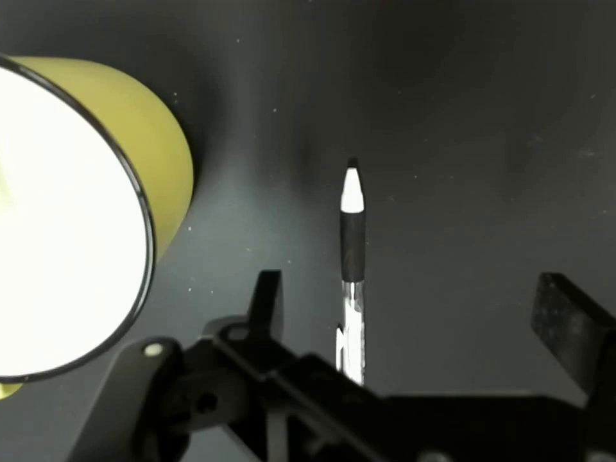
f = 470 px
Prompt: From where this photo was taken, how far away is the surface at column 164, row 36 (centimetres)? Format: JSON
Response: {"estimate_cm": 19.4}

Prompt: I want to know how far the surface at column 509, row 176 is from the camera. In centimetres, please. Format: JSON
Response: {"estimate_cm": 22.0}

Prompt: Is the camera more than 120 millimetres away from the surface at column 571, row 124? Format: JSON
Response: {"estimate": true}

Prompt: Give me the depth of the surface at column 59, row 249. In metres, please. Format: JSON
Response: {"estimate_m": 0.135}

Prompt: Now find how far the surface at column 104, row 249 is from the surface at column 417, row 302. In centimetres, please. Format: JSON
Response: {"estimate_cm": 16.0}

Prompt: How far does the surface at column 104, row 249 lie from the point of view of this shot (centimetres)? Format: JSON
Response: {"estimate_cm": 13.5}

